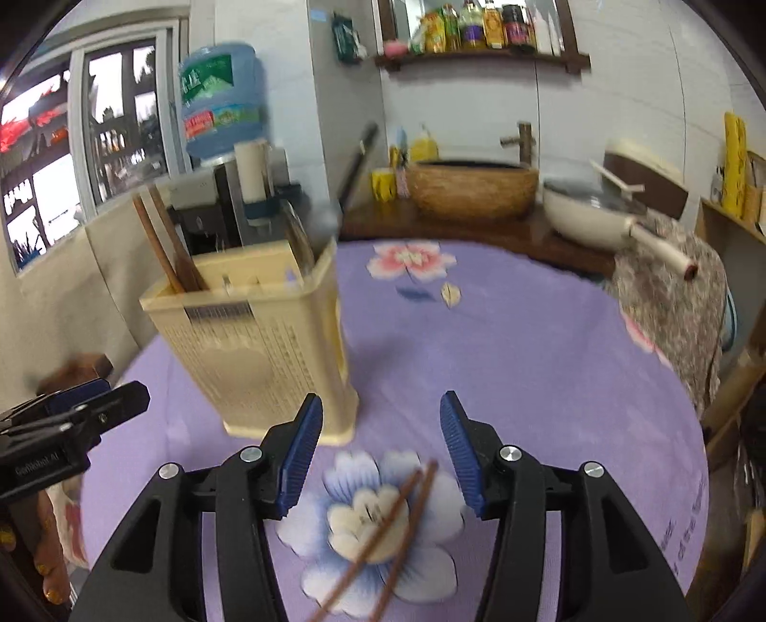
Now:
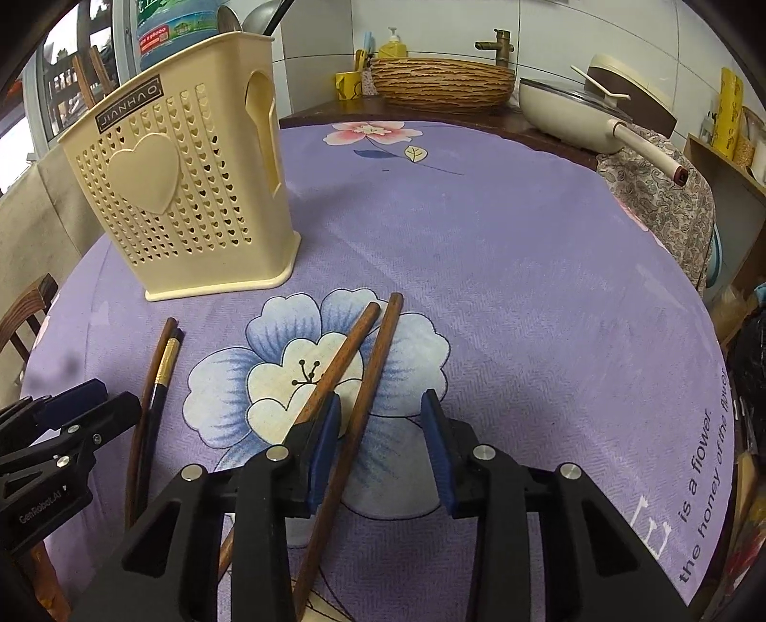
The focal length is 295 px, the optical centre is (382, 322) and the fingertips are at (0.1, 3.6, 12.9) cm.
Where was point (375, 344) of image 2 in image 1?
[418, 497]
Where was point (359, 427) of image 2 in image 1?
[405, 549]
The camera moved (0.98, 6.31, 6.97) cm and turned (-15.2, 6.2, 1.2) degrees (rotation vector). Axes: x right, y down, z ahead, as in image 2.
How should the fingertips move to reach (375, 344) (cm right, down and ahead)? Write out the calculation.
Match in image 1: (418, 497)
Lens distortion: too large to triangulate
Depth by eye ~ 14.6 cm
Right of the camera = (x - centre x) * depth / focal length = (375 - 382) * 14.6 / 295 = -0.3 cm
Down from the camera = (y - centre y) * depth / focal length = (344 - 322) * 14.6 / 295 = 1.1 cm
Offset = (right, down, depth) - fingertips = (-0.3, 1.1, 14.6) - (0.1, 3.6, 12.9) = (-0.4, -2.5, 1.7) cm
Would the fingertips close on that exact spot? no
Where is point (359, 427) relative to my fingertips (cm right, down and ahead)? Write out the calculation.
Match in image 1: (405, 549)
Lens distortion: too large to triangulate
Depth by eye ~ 12.1 cm
Right of the camera ~ -1.0 cm
Down from the camera ~ 4.5 cm
Offset = (right, down, depth) - fingertips = (-1.0, 4.5, 12.1) - (0.1, 3.6, 12.9) = (-1.1, 0.9, -0.8) cm
Would the fingertips close on that exact spot? yes
